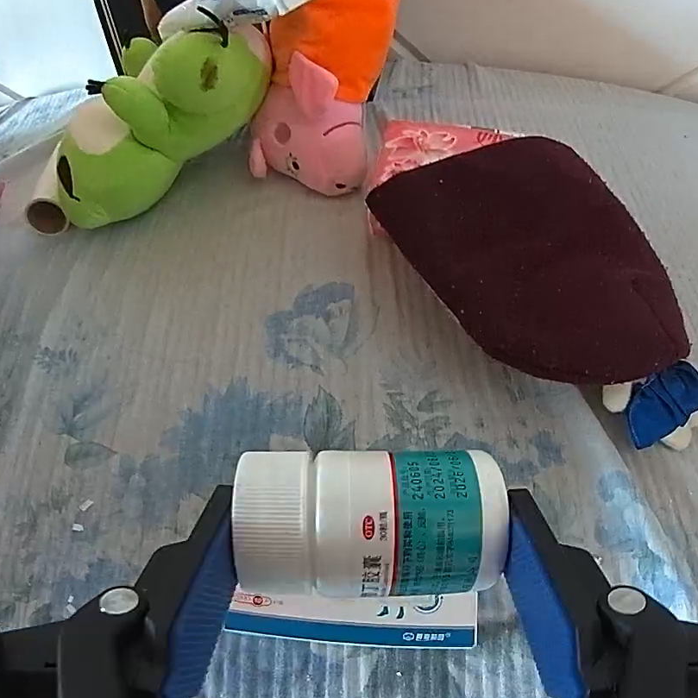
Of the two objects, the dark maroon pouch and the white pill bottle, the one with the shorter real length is the white pill bottle.
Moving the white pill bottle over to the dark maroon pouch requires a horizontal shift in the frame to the right.
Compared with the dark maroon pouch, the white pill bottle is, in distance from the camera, closer.
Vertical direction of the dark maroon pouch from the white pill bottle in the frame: up
